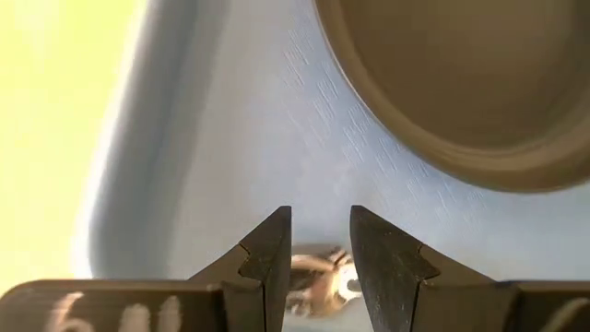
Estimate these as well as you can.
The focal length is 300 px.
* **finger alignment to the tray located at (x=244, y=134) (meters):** left: 0.041, then up: 0.014
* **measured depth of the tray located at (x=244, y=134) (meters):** 0.176
